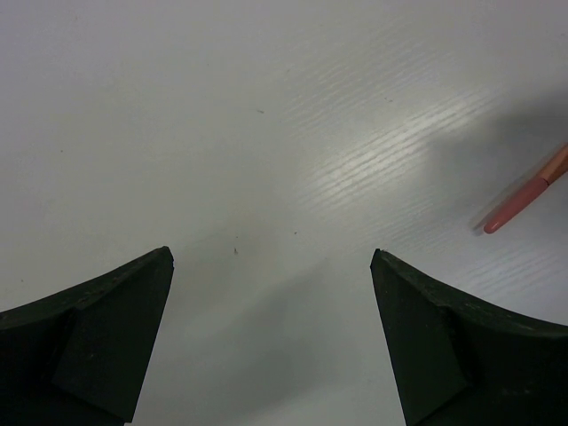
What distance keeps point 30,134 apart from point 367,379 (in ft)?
0.90

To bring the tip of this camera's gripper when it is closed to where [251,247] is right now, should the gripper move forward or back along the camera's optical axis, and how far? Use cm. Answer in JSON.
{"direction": "forward", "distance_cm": 7.9}

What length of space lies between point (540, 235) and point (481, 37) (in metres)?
0.14

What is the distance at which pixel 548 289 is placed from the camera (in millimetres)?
228

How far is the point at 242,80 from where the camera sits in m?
0.23

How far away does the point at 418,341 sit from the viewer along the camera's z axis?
0.10m

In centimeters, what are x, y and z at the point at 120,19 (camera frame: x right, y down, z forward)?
(-11.3, -13.1, 23.2)

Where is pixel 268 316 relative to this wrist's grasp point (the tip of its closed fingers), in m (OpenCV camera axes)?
(-0.006, 0.049, 0.078)

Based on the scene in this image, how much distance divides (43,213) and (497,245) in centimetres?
30.1

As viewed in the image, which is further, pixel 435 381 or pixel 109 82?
pixel 109 82

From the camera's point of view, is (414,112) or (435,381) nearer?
(435,381)

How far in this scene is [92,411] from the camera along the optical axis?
0.09 metres

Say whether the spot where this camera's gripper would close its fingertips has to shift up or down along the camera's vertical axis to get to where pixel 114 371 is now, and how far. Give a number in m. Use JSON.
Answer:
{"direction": "down", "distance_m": 0.027}

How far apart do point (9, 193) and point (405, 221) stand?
0.26 metres

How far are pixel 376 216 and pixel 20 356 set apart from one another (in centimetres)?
19.8

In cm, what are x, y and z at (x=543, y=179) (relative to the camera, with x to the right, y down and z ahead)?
(16.5, -2.2, 22.2)

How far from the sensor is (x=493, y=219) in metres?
0.22

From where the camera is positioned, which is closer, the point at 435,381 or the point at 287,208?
the point at 435,381

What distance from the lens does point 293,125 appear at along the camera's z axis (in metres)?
0.23

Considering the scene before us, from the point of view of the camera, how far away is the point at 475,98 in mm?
231

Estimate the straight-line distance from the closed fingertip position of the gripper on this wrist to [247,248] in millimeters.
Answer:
81

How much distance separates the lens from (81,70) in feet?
0.76

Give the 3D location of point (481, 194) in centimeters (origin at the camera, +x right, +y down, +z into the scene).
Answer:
(12.9, -1.2, 22.9)

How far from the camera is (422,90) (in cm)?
23.1

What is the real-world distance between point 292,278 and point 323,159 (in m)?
0.08
